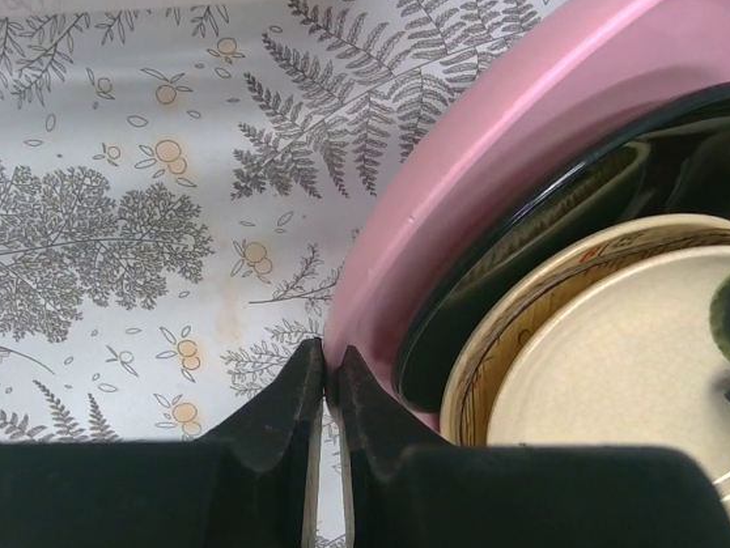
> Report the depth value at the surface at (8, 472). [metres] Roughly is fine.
About 0.03 metres.
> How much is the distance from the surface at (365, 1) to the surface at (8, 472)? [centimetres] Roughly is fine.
About 23 centimetres.
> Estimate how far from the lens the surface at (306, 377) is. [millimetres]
About 113 millimetres.
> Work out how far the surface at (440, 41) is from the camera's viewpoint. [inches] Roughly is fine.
About 9 inches.
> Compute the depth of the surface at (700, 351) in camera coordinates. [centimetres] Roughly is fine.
About 22 centimetres.
